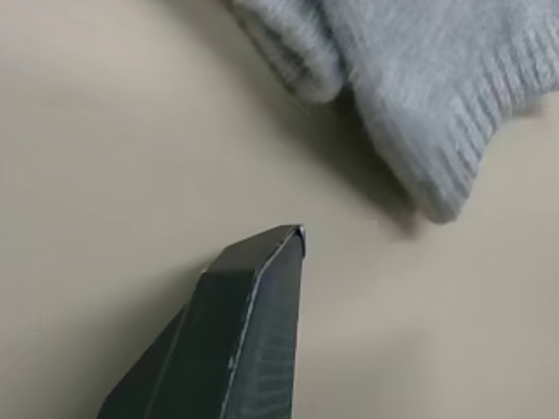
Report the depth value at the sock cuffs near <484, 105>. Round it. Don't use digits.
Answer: twelve centimetres
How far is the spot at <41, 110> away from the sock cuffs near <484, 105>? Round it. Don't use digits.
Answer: seven centimetres
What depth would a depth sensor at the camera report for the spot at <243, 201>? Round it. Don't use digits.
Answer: ten centimetres
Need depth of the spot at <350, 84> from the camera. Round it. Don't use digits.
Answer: eleven centimetres
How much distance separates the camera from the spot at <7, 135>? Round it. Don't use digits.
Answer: eight centimetres
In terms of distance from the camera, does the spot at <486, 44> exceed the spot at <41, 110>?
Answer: yes
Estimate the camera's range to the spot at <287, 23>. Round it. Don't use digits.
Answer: ten centimetres
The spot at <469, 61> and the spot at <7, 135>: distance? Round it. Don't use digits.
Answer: seven centimetres
